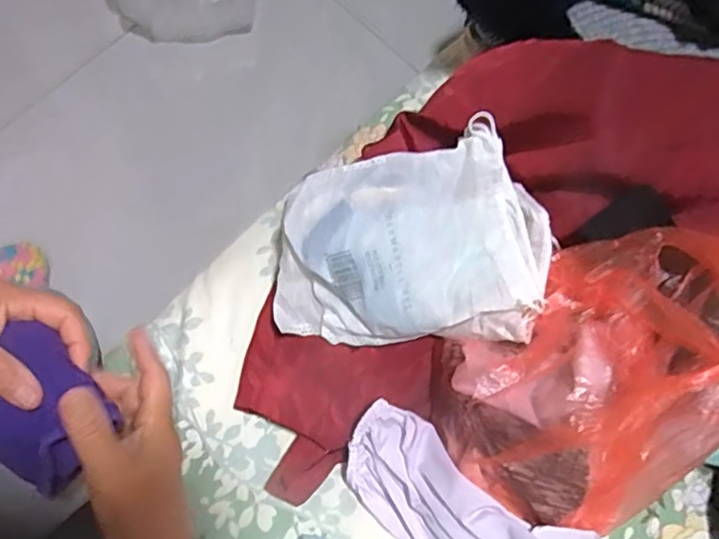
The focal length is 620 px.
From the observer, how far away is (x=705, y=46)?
1.701ft

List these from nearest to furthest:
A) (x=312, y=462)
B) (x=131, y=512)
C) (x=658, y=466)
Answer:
(x=131, y=512)
(x=658, y=466)
(x=312, y=462)

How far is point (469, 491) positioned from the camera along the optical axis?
475mm

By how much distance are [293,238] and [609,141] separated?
25.9 cm

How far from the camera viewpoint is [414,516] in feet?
1.632

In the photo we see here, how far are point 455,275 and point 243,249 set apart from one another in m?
0.203

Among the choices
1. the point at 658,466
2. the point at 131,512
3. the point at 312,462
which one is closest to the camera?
the point at 131,512

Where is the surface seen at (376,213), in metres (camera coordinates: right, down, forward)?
(0.012, -0.042, 0.494)

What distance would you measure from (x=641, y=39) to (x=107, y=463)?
497 mm

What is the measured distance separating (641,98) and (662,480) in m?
0.289

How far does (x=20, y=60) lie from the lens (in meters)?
1.069

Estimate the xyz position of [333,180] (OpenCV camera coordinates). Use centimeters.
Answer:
(-2.3, -7.0, 51.0)

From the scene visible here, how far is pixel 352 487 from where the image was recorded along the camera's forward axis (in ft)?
1.664

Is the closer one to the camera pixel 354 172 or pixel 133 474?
pixel 133 474

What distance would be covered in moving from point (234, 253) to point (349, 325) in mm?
139

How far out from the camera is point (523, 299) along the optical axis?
495 millimetres

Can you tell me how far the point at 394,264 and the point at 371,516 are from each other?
219 mm

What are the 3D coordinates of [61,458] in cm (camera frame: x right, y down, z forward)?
(-17.2, 10.8, 33.3)

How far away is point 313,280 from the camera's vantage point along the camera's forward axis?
530 mm

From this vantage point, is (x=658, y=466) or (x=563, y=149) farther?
(x=563, y=149)

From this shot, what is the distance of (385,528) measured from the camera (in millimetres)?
516

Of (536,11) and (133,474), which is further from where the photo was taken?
(536,11)

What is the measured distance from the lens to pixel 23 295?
0.352 m
